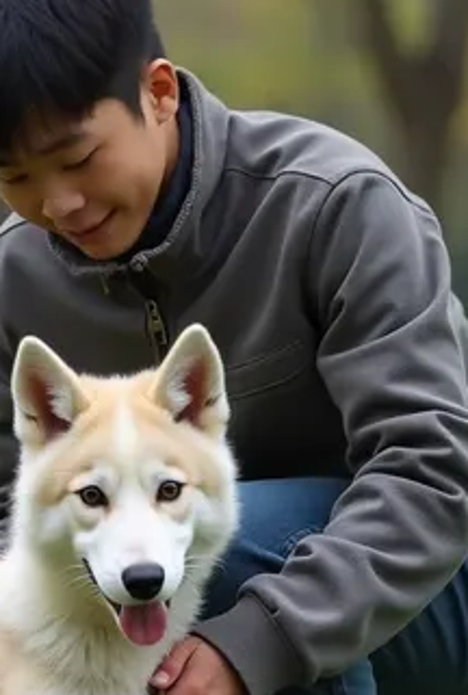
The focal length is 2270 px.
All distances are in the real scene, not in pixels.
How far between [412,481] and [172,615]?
1.59 feet

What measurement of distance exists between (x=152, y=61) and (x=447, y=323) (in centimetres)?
72

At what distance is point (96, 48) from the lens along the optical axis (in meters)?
4.00

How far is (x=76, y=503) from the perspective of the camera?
3.73 m

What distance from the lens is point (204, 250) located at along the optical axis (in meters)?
4.32

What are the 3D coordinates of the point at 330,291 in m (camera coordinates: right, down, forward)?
(0.18, -0.10, 4.21)

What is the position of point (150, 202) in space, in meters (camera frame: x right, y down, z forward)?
(-0.15, -0.27, 4.23)

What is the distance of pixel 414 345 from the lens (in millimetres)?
4103

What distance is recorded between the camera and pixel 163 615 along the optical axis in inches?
146

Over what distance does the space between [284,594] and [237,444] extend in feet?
2.14

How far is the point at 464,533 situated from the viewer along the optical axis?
13.3 feet

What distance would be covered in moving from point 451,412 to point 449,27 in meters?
14.6

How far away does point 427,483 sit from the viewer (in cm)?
403

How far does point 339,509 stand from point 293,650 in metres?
0.30

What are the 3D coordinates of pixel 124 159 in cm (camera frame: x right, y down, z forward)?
(-20, -34, 411)

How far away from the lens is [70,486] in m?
3.74

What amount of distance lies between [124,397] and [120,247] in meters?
0.50

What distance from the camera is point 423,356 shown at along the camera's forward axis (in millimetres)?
4107
